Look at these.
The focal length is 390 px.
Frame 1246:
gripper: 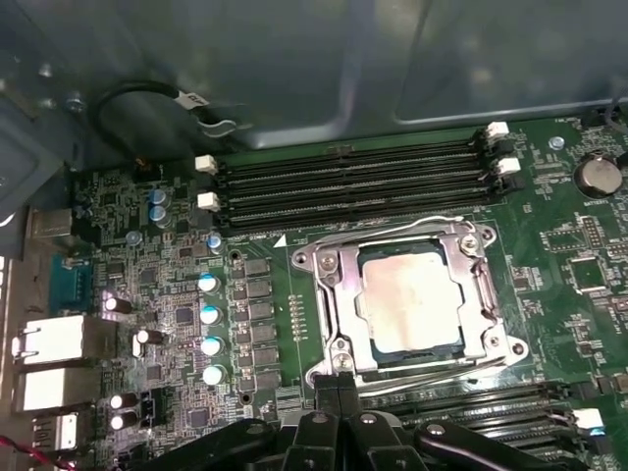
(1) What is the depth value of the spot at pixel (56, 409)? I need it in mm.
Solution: 150
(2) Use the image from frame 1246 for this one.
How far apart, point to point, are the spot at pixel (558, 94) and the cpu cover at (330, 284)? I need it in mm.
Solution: 154
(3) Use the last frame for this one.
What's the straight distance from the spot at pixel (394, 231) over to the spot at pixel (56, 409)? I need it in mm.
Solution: 163
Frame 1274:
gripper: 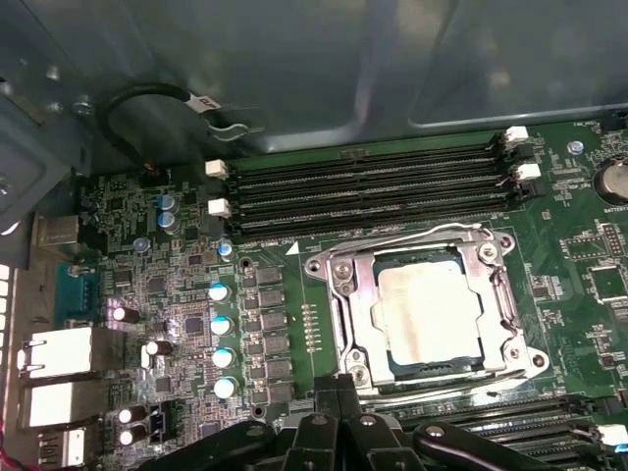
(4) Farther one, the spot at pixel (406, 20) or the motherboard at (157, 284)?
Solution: motherboard at (157, 284)
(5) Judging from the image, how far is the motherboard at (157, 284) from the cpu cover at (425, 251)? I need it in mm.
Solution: 128
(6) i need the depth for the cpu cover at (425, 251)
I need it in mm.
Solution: 187
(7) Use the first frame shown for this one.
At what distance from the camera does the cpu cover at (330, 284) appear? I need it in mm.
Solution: 184
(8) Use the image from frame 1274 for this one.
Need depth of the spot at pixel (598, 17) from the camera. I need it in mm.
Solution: 144
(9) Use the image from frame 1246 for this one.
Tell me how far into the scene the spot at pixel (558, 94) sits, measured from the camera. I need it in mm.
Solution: 199
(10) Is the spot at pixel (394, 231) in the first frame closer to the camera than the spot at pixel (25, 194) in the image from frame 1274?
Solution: no
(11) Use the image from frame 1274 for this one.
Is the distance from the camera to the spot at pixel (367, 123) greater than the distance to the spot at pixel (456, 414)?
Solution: yes
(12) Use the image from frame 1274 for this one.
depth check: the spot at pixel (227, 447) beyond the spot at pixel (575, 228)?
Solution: no
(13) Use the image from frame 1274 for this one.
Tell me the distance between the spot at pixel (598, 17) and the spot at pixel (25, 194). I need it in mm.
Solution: 218
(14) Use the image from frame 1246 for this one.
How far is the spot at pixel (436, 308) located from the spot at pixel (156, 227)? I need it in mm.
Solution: 141
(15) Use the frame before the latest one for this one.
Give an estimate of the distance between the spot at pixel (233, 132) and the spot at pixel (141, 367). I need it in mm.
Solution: 120
